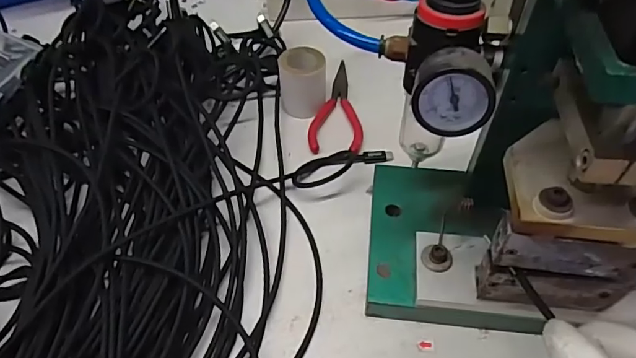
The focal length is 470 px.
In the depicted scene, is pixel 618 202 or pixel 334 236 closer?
pixel 618 202

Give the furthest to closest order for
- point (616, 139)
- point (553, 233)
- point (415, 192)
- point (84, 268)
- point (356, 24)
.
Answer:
point (356, 24) > point (415, 192) > point (84, 268) > point (553, 233) > point (616, 139)

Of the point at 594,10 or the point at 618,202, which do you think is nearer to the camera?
the point at 594,10

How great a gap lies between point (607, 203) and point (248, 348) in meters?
0.211

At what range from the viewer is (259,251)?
1.092ft

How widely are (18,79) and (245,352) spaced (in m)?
0.286

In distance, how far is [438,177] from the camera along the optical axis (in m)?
0.356

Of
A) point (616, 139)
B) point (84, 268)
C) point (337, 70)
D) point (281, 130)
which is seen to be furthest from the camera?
point (337, 70)

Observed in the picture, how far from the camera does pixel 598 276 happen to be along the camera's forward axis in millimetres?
243

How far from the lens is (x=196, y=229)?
323 millimetres

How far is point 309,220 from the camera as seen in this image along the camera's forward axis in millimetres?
357

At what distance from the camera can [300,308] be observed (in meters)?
0.312

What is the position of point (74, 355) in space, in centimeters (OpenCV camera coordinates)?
(-13.8, 9.9, 26.2)

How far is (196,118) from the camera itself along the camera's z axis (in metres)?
0.367

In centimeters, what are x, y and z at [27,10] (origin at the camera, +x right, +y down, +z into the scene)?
(-32.5, -18.9, 52.6)

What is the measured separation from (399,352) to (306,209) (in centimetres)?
12.6

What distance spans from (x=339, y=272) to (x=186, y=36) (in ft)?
0.784

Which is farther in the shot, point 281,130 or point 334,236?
point 281,130

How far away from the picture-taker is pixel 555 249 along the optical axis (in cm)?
23.1

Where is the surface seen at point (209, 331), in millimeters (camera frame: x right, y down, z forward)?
(-69, 96, 295)

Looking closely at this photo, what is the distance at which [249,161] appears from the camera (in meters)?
0.390

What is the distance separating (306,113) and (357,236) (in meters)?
0.131

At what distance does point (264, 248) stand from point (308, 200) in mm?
58
